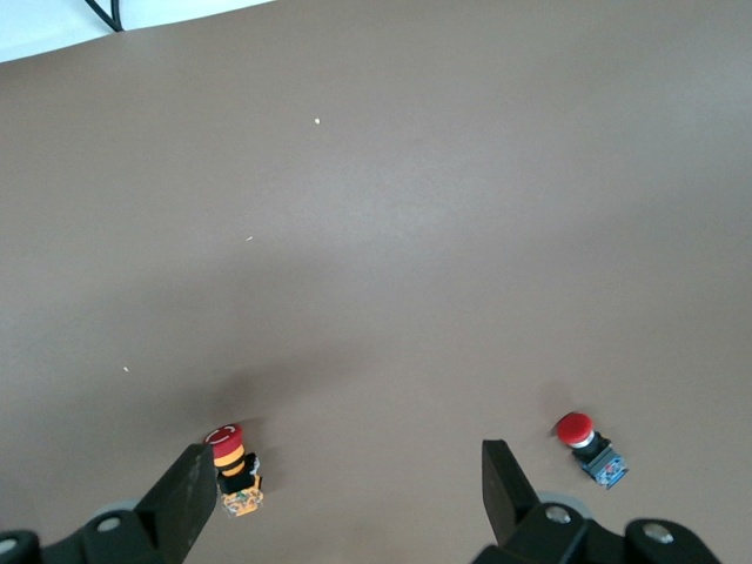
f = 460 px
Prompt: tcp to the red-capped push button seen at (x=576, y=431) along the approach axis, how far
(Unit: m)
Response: Estimated 0.289 metres.

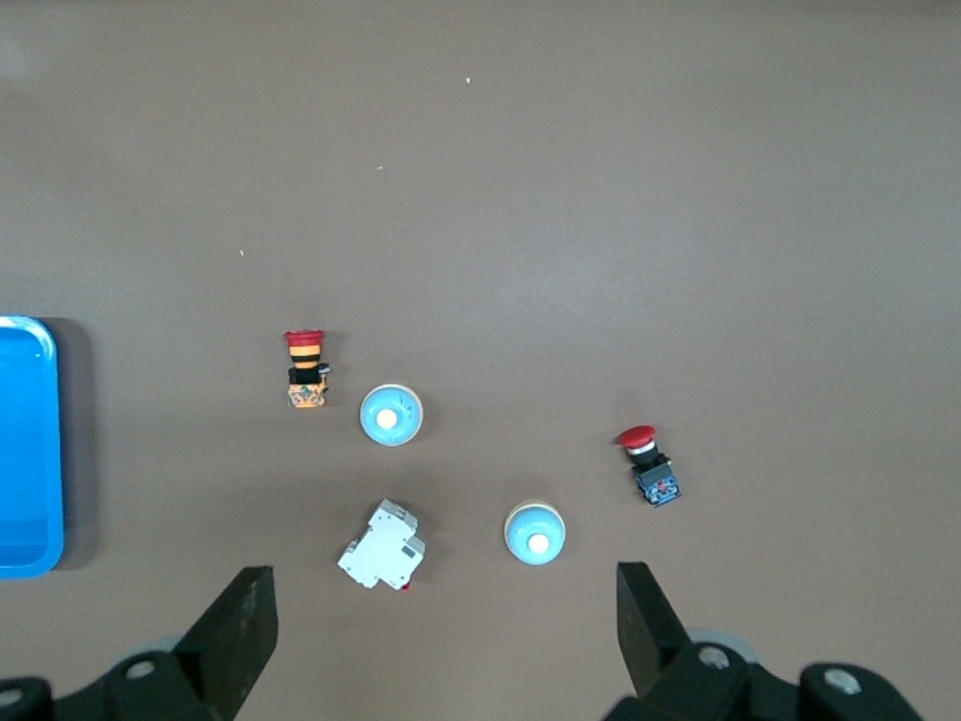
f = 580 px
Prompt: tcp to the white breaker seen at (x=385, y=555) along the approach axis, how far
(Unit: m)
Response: Estimated 0.401 metres.

